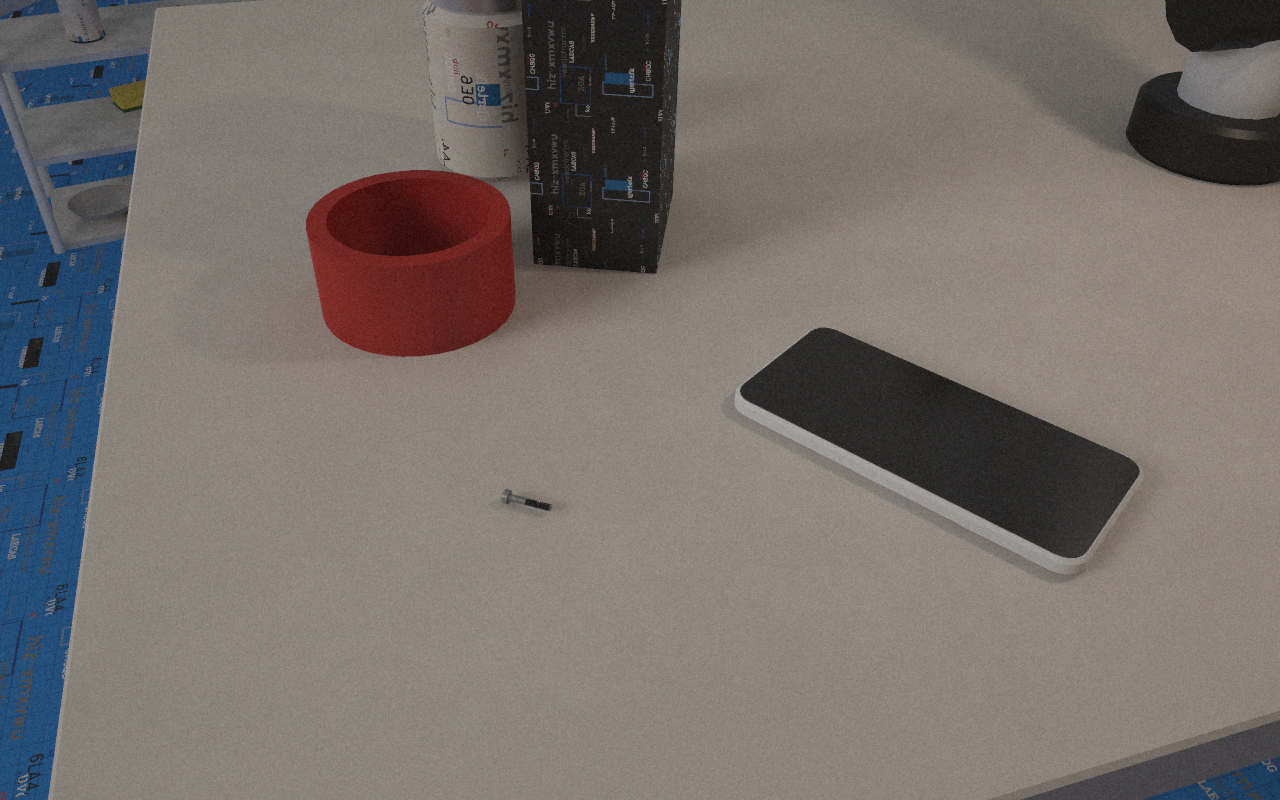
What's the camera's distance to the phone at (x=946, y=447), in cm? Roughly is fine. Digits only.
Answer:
43
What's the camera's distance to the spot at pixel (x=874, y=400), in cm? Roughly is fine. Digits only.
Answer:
45
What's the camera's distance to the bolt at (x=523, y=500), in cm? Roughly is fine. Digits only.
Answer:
40
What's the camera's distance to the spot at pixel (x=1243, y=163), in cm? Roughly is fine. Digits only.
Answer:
63
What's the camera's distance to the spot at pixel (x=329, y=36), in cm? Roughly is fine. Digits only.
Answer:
81
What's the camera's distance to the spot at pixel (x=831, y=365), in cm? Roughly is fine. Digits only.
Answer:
47
